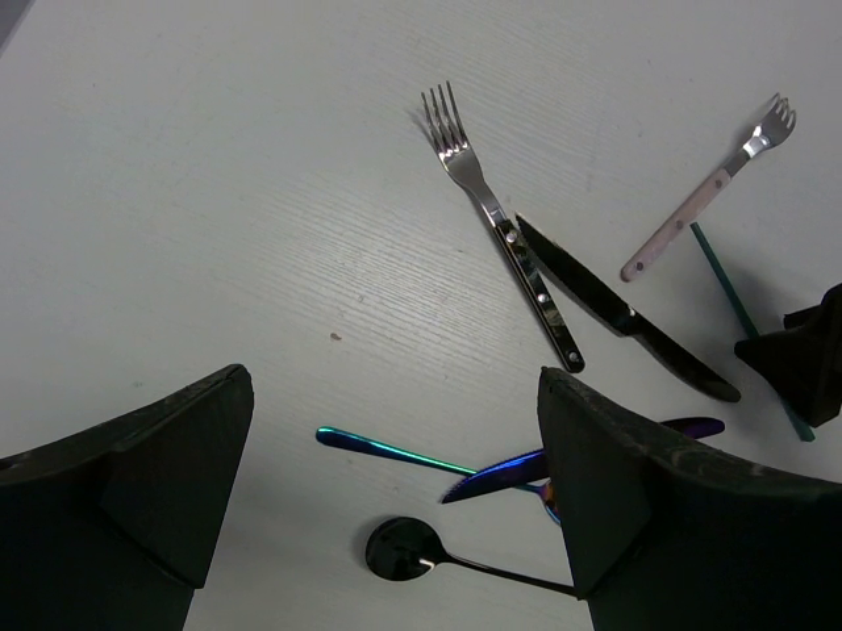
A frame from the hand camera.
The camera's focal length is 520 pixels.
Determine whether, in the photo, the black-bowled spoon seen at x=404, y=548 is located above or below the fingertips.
In the photo, the black-bowled spoon seen at x=404, y=548 is below the fingertips.

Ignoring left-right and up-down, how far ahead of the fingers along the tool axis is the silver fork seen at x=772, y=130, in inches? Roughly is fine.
11 inches.

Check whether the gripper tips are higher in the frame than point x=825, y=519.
Yes.

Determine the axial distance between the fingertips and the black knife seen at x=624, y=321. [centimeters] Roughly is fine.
Around 15 centimeters to go.

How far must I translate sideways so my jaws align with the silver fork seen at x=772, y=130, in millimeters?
Looks like 285 millimeters to the right.

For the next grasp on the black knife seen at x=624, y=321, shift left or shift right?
right

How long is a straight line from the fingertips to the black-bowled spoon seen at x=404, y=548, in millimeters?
I estimate 206 millimeters.

